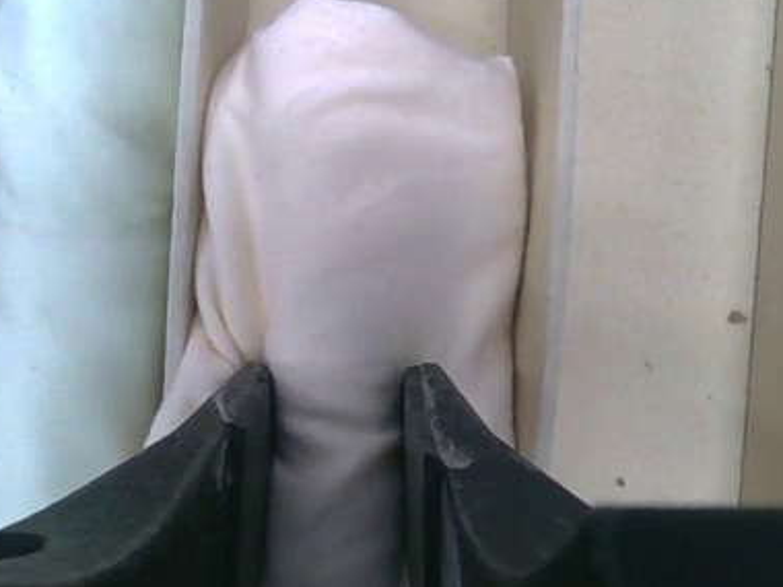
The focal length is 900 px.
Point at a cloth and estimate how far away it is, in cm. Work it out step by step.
Pixel: (365, 149)
Edges: (197, 297), (512, 352)
Span in the image = sqrt((512 - 197)^2 + (352 - 297)^2) = 320 px
Physical span ≈ 5.5 cm
Distance = focal length * physical span / span in the image = 900 * 5.5 / 320 = 15.5 cm
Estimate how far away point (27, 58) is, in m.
0.140
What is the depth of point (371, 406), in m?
0.143
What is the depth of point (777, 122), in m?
0.189
